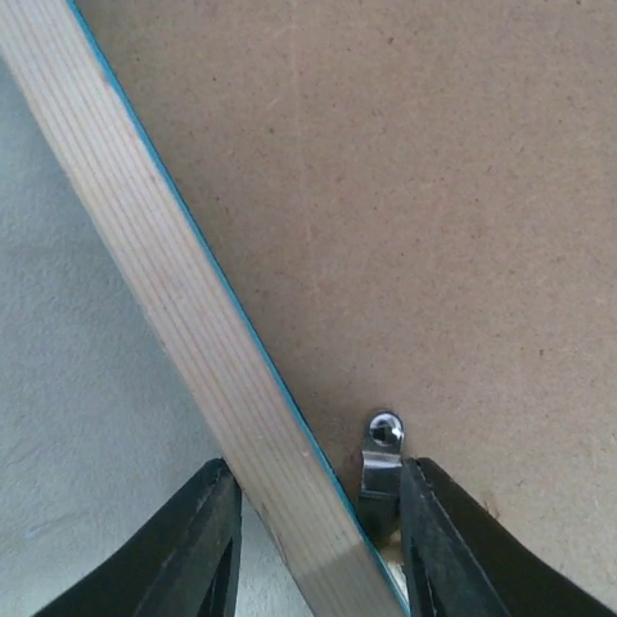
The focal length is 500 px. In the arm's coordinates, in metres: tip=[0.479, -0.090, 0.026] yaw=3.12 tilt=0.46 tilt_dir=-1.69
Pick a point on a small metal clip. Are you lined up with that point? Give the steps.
Small metal clip: pixel (382, 449)
Going straight down, the gripper lands at: (321, 487)
Error right in the picture ≈ 0.014 m
Error up in the picture ≈ 0.004 m
Picture right, in the arm's axes = (cos(yaw), sin(yaw)) = (cos(3.12), sin(3.12)) = (-1.000, 0.022)
Picture up, in the arm's axes = (-sin(yaw), cos(yaw)) = (-0.022, -1.000)
Move = error right * picture right + error up * picture up = 0.014 * (-1.000, 0.022) + 0.004 * (-0.022, -1.000) = (-0.014, -0.004) m
Goal = tip + move = (0.479, -0.090) + (-0.014, -0.004) = (0.465, -0.094) m
Length of the move = sqrt((-0.014)^2 + (-0.004)^2) = 0.015 m
Lined up (within 0.02 m)? 0.015 < 0.02, so yes
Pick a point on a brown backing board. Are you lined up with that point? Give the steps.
Brown backing board: pixel (456, 202)
Going straight down, the gripper lands at: (321, 487)
Error right in the picture ≈ 0.031 m
Error up in the picture ≈ 0.057 m
Picture right, in the arm's axes = (cos(yaw), sin(yaw)) = (cos(3.12), sin(3.12)) = (-1.000, 0.022)
Picture up, in the arm's axes = (-sin(yaw), cos(yaw)) = (-0.022, -1.000)
Move = error right * picture right + error up * picture up = 0.031 * (-1.000, 0.022) + 0.057 * (-0.022, -1.000) = (-0.032, -0.056) m
Goal = tip + move = (0.479, -0.090) + (-0.032, -0.056) = (0.447, -0.146) m
Length of the move = sqrt((-0.032)^2 + (-0.056)^2) = 0.064 m
Lined up (within 0.02 m)? 0.064 >= 0.02, so no
